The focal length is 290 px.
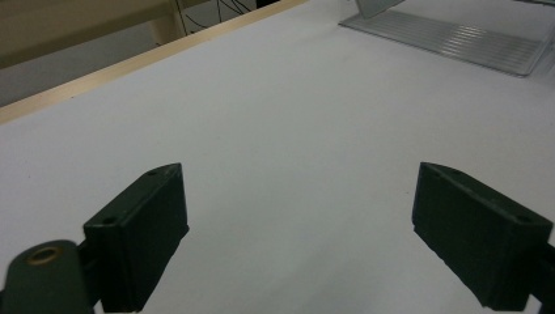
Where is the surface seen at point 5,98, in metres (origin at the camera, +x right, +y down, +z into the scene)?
(-1.526, -0.328, 1.586)

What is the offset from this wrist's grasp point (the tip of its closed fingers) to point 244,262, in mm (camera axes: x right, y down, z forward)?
(-32, 62, 73)

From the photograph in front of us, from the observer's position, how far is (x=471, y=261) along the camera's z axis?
7.4cm

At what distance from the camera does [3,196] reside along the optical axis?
23.6 cm

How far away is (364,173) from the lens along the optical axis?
234mm

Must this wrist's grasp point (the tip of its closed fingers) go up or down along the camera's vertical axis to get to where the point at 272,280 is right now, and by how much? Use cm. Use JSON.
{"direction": "down", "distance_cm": 7.0}

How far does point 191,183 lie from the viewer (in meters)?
0.237

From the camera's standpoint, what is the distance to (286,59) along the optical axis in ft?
1.243

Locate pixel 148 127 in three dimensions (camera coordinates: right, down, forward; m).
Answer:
(-0.133, -0.031, 0.292)

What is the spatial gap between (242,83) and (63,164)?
201mm

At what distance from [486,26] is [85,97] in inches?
21.48

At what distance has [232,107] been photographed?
0.309 metres

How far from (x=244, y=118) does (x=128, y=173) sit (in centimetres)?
11.9

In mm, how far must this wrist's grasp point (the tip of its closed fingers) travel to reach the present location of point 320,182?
120

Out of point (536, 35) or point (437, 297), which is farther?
point (536, 35)

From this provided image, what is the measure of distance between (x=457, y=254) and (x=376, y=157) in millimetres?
173

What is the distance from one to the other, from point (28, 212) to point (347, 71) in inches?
13.57

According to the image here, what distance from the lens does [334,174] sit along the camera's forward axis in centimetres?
23.5

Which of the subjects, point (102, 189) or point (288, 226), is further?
point (102, 189)

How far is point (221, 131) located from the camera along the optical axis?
0.281m

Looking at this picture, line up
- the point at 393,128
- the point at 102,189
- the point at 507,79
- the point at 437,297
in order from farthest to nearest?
the point at 507,79
the point at 393,128
the point at 102,189
the point at 437,297

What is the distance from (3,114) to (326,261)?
1.408ft

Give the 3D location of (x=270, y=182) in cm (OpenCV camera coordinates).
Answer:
(-0.6, 2.1, 23.3)

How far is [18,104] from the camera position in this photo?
0.370m

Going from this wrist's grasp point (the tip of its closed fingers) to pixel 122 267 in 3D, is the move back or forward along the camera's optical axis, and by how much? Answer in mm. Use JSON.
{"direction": "back", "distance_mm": 47}

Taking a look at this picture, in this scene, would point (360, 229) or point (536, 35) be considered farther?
point (536, 35)

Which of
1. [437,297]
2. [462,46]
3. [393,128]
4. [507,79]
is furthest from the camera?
[462,46]
